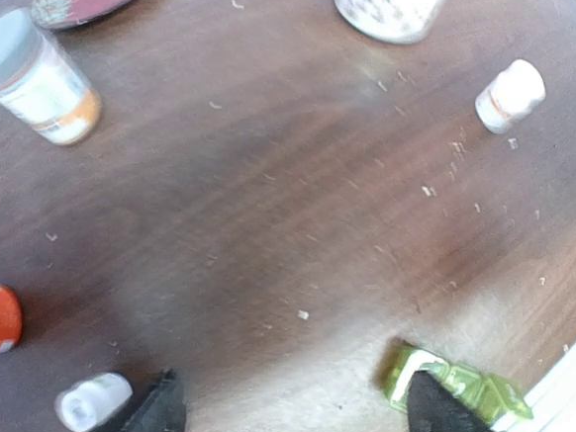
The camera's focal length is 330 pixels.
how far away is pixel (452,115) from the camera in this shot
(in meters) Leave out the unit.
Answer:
0.241
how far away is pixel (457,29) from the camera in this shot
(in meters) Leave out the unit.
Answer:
0.264
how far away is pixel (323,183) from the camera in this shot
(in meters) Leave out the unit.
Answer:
0.225
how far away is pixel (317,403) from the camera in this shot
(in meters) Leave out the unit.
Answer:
0.191
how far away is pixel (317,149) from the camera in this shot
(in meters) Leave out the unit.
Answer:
0.230
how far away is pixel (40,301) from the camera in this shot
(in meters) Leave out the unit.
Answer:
0.200
